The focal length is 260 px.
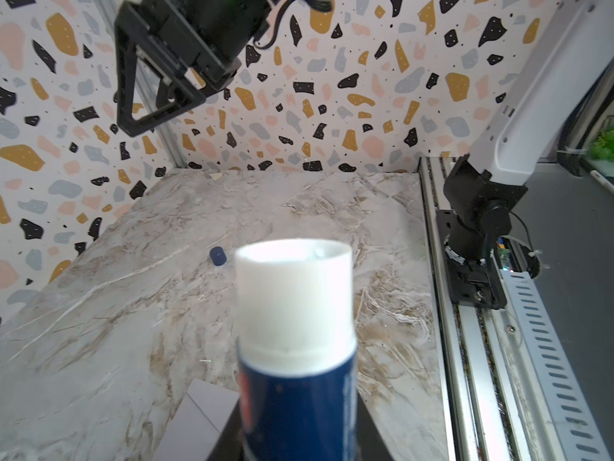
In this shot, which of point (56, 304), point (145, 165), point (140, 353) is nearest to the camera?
point (140, 353)

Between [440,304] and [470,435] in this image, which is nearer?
[470,435]

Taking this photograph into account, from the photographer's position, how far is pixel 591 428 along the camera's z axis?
26.1 cm

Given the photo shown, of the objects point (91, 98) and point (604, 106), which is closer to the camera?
point (604, 106)

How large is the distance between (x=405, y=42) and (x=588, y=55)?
1.245ft

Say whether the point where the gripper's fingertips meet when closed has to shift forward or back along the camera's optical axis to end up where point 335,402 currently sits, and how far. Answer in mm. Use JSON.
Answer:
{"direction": "back", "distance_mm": 39}

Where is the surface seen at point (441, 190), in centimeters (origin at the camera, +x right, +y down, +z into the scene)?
(29.3, -8.0, 57.2)

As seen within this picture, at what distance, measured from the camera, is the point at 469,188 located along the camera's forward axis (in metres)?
0.341

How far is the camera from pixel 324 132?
697 mm

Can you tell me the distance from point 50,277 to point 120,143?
33.4cm

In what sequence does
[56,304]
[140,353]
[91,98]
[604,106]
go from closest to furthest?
[140,353]
[56,304]
[604,106]
[91,98]

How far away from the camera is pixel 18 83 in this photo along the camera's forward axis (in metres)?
0.475

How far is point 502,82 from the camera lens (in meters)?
0.558

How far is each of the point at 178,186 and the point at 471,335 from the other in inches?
28.43

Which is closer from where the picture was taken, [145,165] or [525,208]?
[525,208]

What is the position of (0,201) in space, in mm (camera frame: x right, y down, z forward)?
(-544, -50, 454)

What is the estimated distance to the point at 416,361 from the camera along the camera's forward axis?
1.073 ft

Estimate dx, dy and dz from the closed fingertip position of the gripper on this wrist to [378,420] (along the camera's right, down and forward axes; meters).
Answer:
(0.083, 0.147, 0.195)

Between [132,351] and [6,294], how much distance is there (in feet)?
1.018

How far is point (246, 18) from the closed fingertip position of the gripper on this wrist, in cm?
25.2

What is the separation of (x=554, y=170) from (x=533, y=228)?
210 mm

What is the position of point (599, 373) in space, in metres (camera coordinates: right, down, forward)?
(0.338, 0.154, 0.296)

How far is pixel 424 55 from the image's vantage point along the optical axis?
559 millimetres

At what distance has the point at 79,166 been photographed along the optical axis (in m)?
0.573

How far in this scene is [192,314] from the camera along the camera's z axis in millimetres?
413

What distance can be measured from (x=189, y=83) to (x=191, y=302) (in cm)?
33.2

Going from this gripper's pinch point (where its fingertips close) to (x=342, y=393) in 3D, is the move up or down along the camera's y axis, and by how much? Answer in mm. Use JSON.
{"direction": "up", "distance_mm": 23}
